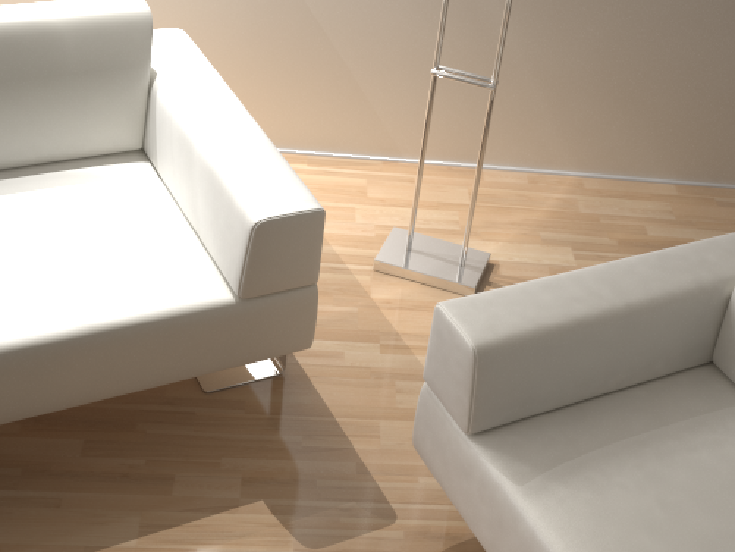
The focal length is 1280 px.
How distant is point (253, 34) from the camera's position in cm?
375

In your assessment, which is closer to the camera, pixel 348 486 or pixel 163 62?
pixel 348 486

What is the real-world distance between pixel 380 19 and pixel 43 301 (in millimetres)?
1481

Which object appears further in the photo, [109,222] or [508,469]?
[109,222]

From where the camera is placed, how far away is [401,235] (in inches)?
143

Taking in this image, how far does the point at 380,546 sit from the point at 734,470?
2.51 feet

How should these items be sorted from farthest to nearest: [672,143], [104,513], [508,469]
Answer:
[672,143]
[104,513]
[508,469]

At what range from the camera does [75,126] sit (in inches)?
120

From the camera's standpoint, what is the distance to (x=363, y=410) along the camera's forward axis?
3095 millimetres

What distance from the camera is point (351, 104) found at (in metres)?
3.90

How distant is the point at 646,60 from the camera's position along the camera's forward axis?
3820 mm

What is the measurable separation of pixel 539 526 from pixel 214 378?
3.47 feet

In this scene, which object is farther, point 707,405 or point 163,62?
point 163,62

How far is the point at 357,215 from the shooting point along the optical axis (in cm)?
375

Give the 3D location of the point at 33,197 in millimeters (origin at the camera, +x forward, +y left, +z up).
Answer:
(2962, 745, 180)

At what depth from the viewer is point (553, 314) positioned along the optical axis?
2.51 m

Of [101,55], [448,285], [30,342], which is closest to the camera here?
[30,342]

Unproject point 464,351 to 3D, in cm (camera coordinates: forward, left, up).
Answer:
(244, -18, -14)

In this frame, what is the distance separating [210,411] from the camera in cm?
305

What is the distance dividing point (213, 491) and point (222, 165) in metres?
0.70

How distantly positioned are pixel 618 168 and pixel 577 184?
0.50 feet

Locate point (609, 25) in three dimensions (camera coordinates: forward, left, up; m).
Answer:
(3.75, -0.72, 0.75)

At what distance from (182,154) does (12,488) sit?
31.3 inches
